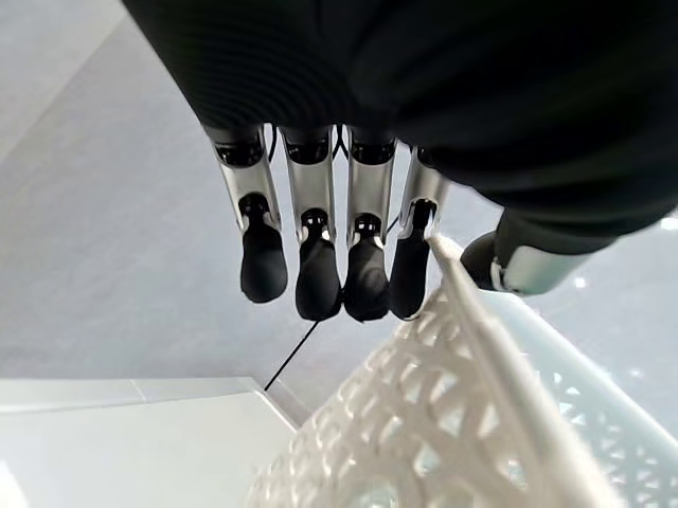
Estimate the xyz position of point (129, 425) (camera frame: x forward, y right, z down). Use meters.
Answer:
(0.273, -0.178, 0.126)

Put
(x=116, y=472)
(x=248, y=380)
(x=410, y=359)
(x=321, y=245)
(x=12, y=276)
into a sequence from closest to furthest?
1. (x=321, y=245)
2. (x=410, y=359)
3. (x=116, y=472)
4. (x=248, y=380)
5. (x=12, y=276)

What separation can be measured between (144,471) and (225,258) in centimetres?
45.8

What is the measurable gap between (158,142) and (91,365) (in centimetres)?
50.1

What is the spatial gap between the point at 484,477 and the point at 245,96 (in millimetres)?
145

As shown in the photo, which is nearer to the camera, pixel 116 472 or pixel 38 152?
pixel 116 472

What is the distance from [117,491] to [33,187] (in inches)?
35.51

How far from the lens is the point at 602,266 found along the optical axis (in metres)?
0.501

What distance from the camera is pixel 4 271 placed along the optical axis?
0.737m

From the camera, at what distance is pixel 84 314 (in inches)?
26.53

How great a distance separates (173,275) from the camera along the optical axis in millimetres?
667

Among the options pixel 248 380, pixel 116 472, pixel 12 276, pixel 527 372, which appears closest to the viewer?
pixel 527 372

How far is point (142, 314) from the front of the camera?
2.145ft

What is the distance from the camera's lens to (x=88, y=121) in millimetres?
825

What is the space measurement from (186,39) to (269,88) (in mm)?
16

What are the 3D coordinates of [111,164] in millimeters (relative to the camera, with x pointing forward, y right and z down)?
(772, -544, -251)

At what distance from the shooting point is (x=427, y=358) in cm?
17.0

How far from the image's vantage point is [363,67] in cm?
5.7

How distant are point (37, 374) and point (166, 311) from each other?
0.944ft

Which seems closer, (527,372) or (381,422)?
(527,372)

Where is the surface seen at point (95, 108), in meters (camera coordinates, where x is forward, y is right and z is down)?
(0.834, -0.630, -0.414)

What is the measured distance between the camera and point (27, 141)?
843 mm

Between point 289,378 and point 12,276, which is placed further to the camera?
point 12,276
